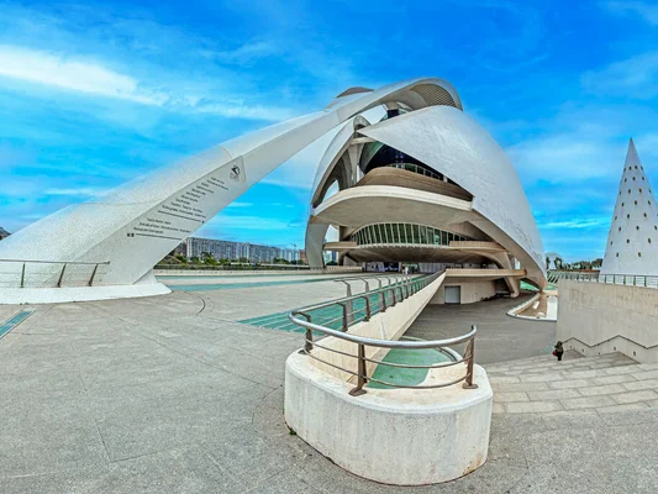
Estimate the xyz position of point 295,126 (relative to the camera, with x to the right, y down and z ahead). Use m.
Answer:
(-1.51, -5.39, 17.05)

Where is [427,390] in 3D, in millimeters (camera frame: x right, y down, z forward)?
(706, 1031, 2768)

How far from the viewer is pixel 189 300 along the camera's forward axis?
9534mm

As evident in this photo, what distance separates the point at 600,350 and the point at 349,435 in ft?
48.0

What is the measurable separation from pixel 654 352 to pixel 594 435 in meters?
9.82

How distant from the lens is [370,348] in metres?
5.10

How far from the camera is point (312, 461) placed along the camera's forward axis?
2.44 meters

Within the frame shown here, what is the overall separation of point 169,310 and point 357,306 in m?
4.41

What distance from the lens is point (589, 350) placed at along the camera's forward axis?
47.1ft

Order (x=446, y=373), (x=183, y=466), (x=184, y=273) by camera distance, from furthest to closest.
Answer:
(x=184, y=273)
(x=446, y=373)
(x=183, y=466)

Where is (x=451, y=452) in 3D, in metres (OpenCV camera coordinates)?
(0.72, 1.22, 2.29)

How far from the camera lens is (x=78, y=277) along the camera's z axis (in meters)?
9.48

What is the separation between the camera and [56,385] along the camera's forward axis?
137 inches

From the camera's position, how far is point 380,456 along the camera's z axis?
7.48 ft

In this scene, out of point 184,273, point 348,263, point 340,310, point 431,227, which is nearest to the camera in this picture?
point 340,310

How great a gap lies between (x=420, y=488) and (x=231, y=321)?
5.13 m

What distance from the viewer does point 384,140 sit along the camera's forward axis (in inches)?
1125

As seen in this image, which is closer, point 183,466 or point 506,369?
point 183,466

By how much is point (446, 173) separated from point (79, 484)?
92.1 ft

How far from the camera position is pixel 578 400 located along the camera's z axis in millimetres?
3676

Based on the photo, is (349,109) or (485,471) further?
(349,109)

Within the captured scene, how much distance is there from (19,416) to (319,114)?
19480 mm

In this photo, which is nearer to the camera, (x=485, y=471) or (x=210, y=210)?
(x=485, y=471)
